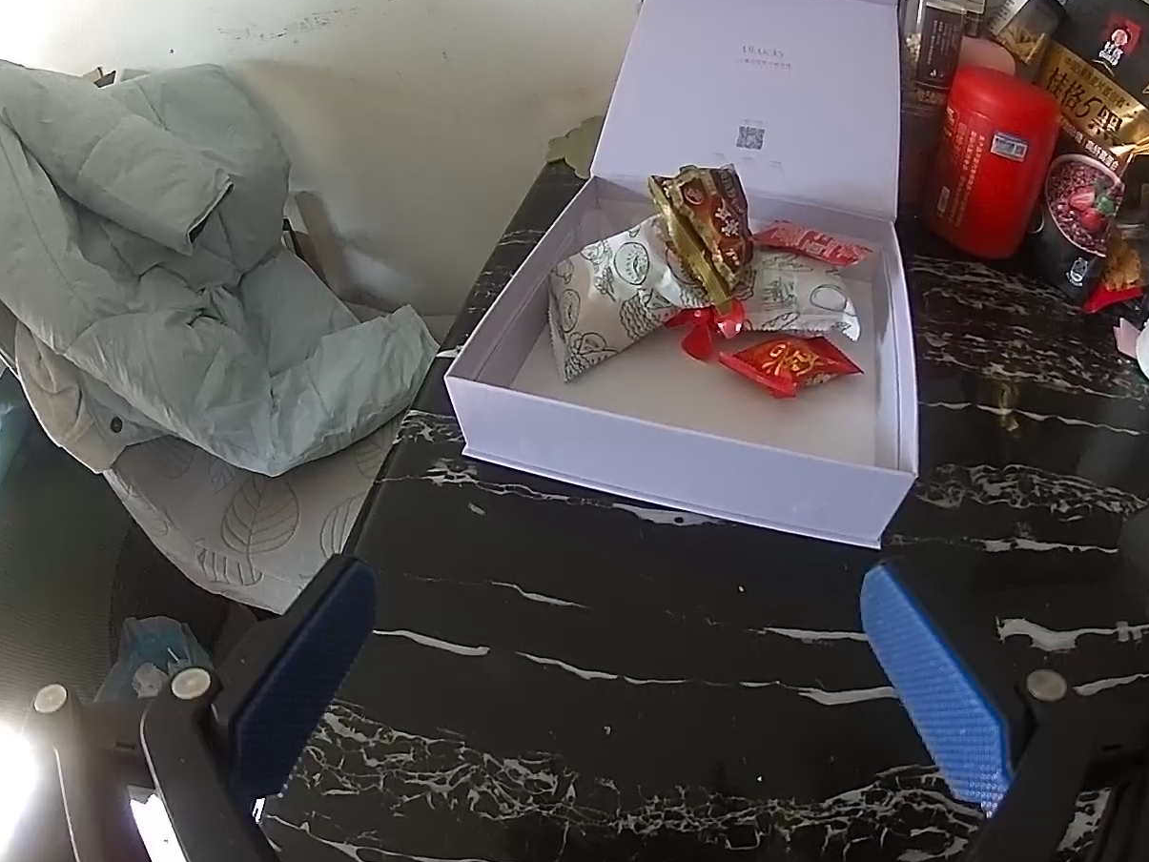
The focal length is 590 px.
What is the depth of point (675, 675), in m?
0.229
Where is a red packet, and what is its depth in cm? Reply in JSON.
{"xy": [785, 364], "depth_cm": 31.5}
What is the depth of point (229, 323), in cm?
62.5
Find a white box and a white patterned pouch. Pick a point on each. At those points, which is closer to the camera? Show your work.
White box: at (774, 37), depth: about 41.0 cm
White patterned pouch: at (621, 287), depth: about 33.4 cm
Depths: 33.4 < 41.0
Closer: white patterned pouch
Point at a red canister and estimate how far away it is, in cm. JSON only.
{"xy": [1002, 123], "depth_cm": 35.2}
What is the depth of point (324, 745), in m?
0.202
